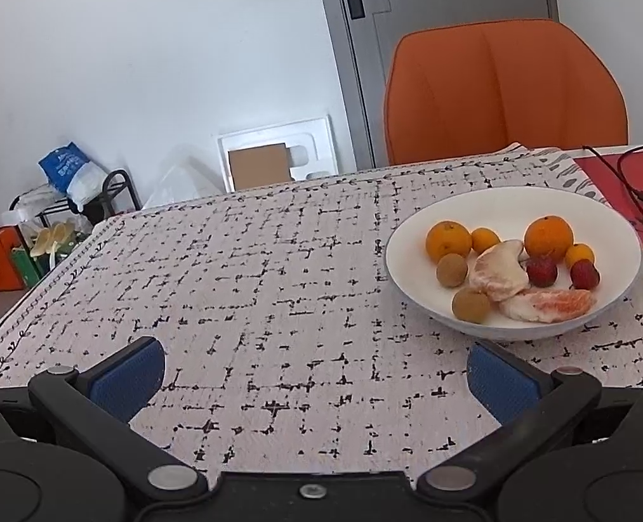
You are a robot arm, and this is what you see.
Does the camera see the point at [87, 92] at a greater distance than the point at [626, 35]? Answer yes or no.
Yes.
Check which of the point at [626, 282] and the point at [628, 89] is farther from the camera.
The point at [628, 89].
I need the depth offset of the point at [60, 95] relative to the point at [360, 18], please.
9.8 inches.
Find the depth of the point at [174, 339].
15.6 inches.
Checking: how far is the point at [87, 92] from the point at [626, 35]?
81.9 inches.
